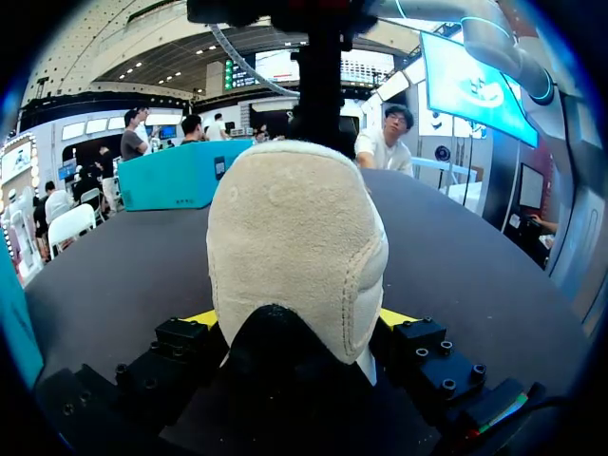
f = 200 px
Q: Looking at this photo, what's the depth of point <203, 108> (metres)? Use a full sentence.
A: The depth of point <203, 108> is 5.891 m.
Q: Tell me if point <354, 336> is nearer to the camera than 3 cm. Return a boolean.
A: False
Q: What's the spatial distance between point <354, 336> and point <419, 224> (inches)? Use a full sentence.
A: The distance of point <354, 336> from point <419, 224> is about 12.0 in.
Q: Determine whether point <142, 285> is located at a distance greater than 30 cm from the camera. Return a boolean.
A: False
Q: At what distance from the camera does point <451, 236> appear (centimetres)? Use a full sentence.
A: Along the camera's viewing axis, point <451, 236> is 26.3 cm out.
